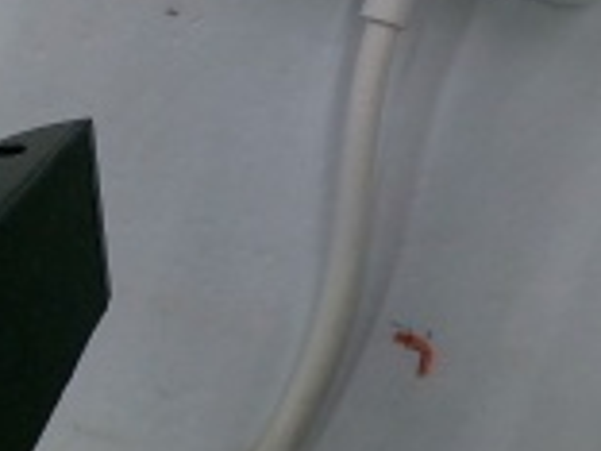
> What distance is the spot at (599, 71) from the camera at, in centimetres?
17.7 centimetres.
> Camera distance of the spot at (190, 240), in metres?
0.192 metres.
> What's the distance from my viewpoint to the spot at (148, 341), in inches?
7.7 inches.
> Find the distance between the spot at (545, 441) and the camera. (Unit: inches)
7.4 inches.
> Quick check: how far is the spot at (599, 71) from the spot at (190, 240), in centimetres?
9.8 centimetres.
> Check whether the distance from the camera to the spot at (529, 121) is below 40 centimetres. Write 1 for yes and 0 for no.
1
